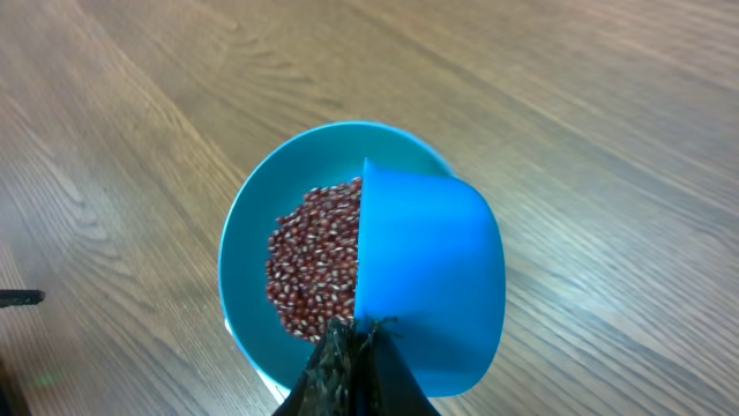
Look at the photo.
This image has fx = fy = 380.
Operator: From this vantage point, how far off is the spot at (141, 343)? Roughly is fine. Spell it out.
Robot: three hundred seventy-seven millimetres
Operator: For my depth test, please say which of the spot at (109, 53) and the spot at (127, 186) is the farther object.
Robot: the spot at (109, 53)
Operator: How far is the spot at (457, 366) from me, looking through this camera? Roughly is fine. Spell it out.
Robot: one hundred fourteen millimetres
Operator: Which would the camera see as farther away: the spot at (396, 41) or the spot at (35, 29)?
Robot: the spot at (35, 29)
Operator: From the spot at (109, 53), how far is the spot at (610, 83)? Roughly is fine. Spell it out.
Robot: five hundred ninety-one millimetres
